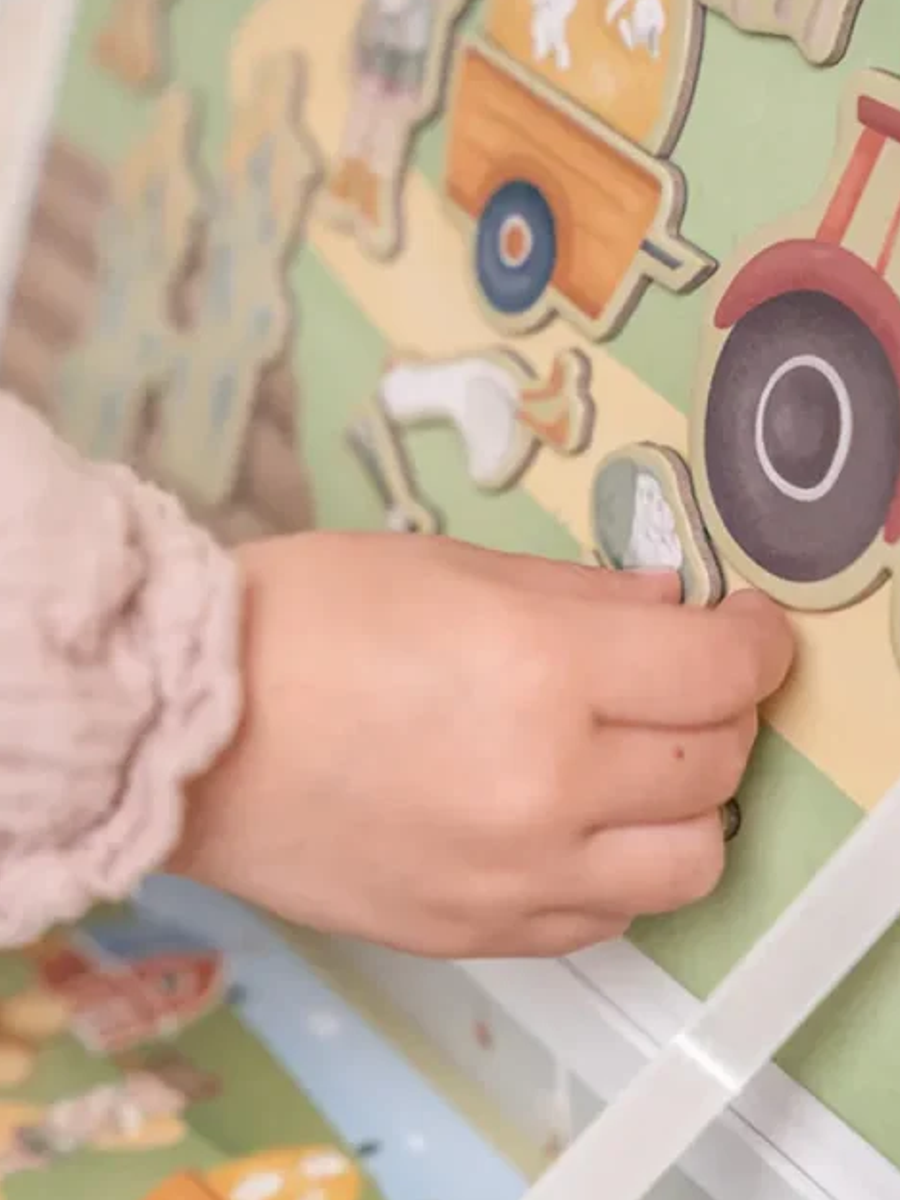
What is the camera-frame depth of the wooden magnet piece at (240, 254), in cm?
47.4
